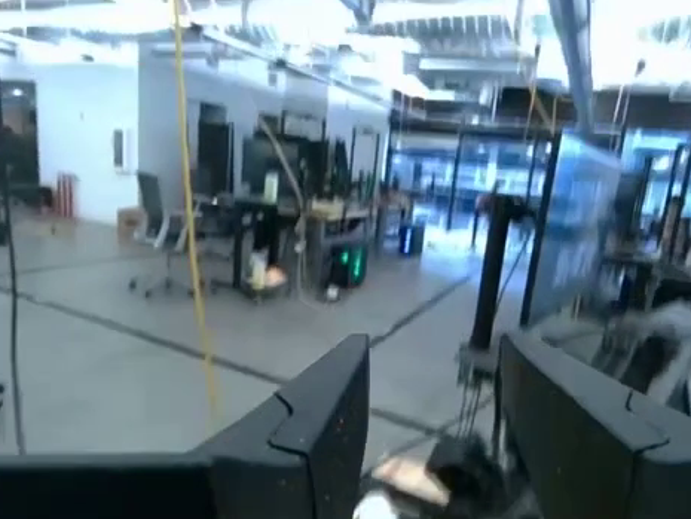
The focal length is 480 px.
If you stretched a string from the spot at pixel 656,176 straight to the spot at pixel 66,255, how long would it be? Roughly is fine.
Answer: 6.14 metres
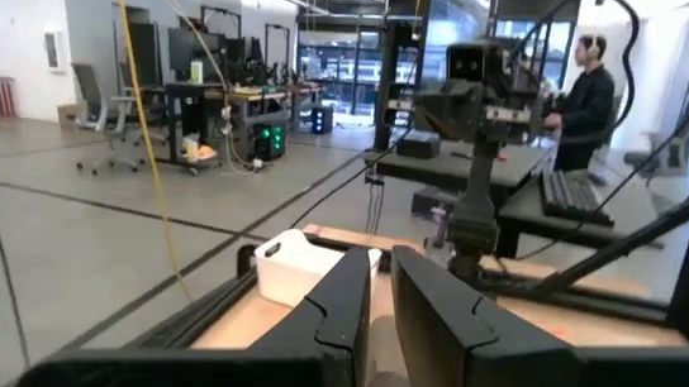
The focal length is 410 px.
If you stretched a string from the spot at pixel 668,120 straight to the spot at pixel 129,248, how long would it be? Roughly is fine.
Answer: 5.48 metres
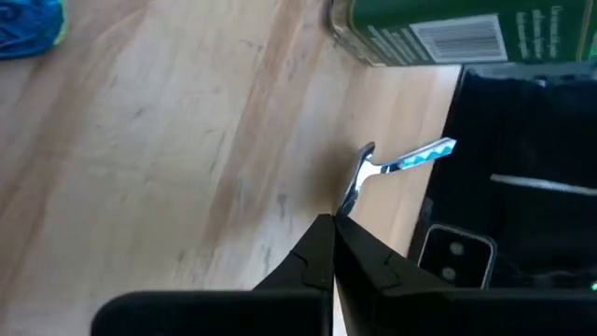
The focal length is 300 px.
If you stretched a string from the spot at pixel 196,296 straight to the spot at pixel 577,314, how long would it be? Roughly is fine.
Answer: 0.04 metres
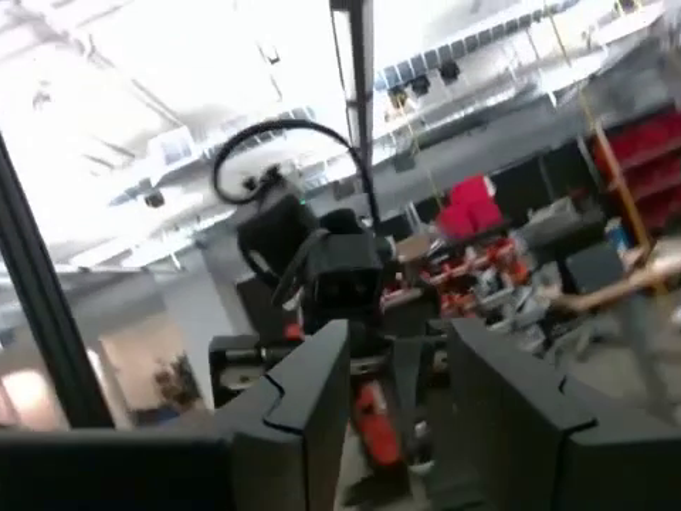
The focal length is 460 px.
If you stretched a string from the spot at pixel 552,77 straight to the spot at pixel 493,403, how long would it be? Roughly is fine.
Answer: 5.33 metres
